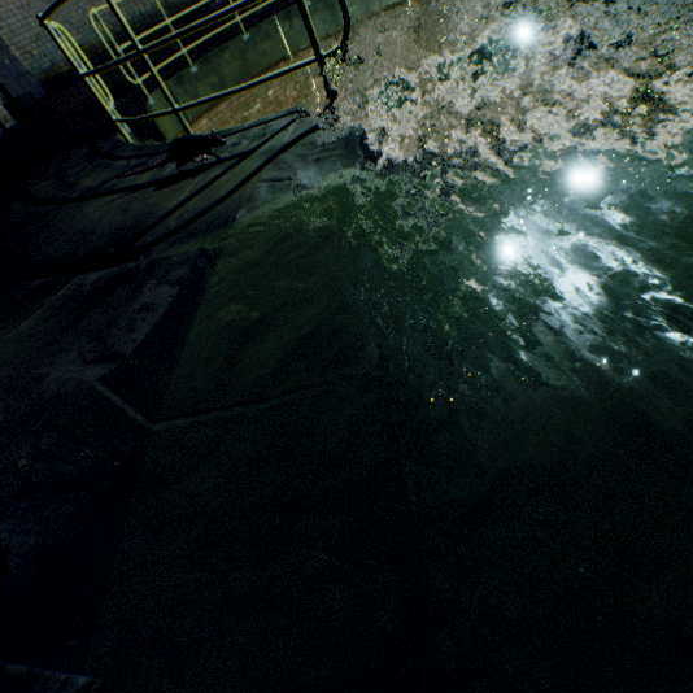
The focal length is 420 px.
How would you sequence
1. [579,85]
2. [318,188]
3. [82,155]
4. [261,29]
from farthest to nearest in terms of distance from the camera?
[261,29] → [82,155] → [579,85] → [318,188]

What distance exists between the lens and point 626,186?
61.6 inches

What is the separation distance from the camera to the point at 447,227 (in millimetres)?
1790

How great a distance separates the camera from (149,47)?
3103 millimetres

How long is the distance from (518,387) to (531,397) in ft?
0.15

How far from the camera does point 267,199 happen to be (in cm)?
222

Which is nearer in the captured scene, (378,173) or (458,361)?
(458,361)

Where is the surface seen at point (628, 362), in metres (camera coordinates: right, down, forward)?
(0.75, 0.04, 1.12)

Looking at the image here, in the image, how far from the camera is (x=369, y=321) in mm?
1403

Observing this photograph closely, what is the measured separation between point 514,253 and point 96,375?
1451 millimetres

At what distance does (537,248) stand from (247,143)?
2.31 metres

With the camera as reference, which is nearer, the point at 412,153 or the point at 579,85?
the point at 579,85

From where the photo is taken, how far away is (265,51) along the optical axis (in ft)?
27.1

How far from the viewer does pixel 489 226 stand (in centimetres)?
169

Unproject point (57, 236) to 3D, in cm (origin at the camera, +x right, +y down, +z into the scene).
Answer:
(-217, -83, 306)

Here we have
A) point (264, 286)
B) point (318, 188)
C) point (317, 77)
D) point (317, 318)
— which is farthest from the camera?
point (317, 77)

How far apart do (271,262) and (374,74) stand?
9778 millimetres

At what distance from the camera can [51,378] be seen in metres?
1.28

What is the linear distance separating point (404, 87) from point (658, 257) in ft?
33.4

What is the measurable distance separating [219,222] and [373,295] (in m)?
1.06

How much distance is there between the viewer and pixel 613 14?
2.27 m

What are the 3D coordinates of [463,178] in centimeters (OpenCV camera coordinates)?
(57, -83, 200)

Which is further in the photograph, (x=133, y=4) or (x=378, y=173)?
(x=133, y=4)
